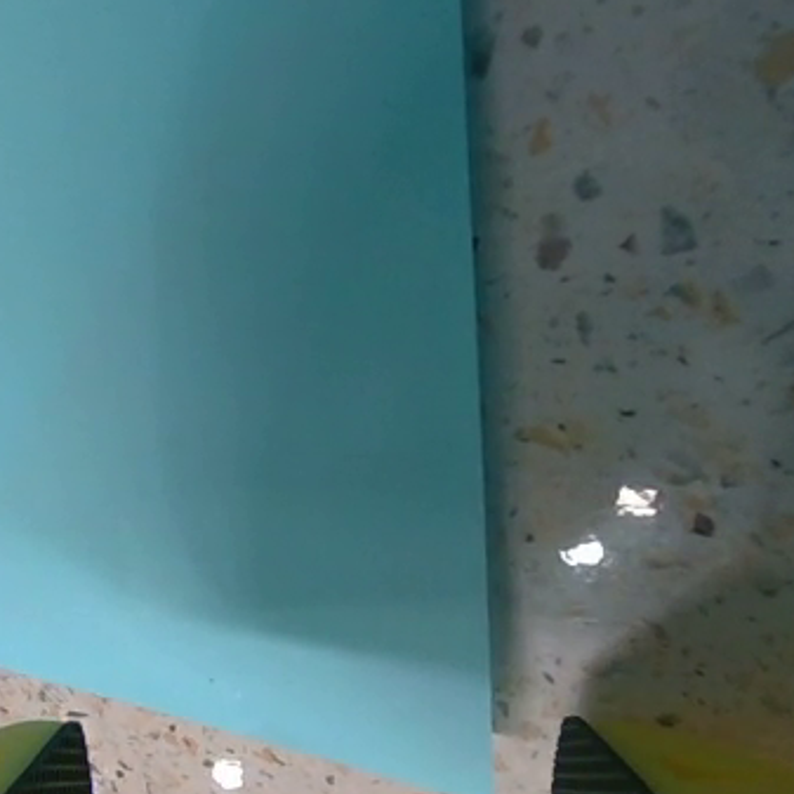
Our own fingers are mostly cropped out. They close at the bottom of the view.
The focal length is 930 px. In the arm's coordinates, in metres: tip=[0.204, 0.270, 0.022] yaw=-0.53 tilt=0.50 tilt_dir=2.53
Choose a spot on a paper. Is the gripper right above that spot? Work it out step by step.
Paper: pixel (114, 114)
Where the gripper would land: (387, 678)
Error right in the picture ≈ -0.031 m
Error up in the picture ≈ 0.061 m
Picture right, in the arm's axes = (cos(yaw), sin(yaw)) = (cos(-0.53), sin(-0.53)) = (0.863, -0.506)
Picture up, in the arm's axes = (-sin(yaw), cos(yaw)) = (0.506, 0.863)
Move = error right × picture right + error up × picture up = -0.031 × (0.863, -0.506) + 0.061 × (0.506, 0.863) = (0.004, 0.068) m
Goal = tip + move = (0.204, 0.270) + (0.004, 0.068) = (0.208, 0.338) m
Distance to move = √(0.004² + 0.068²) = 0.068 m
Lined up (within 0.02 m)? 0.068 ≥ 0.02, so no
